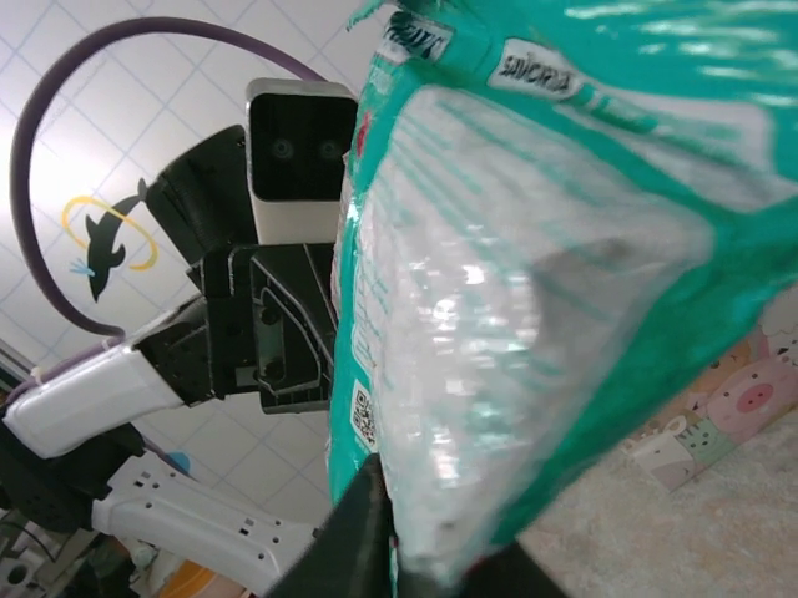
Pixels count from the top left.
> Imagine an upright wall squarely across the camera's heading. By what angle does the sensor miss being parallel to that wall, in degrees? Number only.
11
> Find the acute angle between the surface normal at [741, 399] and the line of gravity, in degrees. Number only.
87
